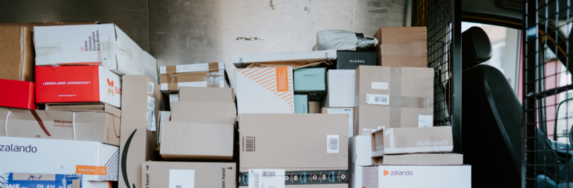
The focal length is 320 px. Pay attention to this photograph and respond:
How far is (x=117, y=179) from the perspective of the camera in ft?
5.32

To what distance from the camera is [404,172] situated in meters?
1.34

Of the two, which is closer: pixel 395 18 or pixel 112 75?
pixel 112 75

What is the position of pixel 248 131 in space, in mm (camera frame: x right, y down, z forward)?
(-175, 175, 1480)

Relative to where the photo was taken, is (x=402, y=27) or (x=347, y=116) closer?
(x=347, y=116)

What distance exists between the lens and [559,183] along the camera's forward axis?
58.4 inches

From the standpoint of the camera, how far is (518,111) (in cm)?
160

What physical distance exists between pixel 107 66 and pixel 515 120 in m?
2.05

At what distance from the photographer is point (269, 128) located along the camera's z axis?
4.89ft

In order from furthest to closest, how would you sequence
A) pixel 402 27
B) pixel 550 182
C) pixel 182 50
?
pixel 182 50 → pixel 402 27 → pixel 550 182

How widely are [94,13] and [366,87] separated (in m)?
2.03

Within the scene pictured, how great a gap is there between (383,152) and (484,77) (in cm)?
72

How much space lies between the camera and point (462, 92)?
6.08 feet

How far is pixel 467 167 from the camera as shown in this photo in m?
1.36

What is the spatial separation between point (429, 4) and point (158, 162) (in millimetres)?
1874

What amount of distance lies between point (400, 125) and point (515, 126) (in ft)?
1.76

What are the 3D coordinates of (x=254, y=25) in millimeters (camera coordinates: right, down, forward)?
(-237, -509, 2367)

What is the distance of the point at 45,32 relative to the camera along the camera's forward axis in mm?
1637

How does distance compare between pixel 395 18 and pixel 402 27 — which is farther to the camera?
pixel 395 18

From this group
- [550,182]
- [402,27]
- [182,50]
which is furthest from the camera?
[182,50]

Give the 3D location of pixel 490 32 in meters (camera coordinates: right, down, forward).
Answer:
(2.62, -0.79, 4.12)

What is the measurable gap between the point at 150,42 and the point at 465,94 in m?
2.11

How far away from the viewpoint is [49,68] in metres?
1.58
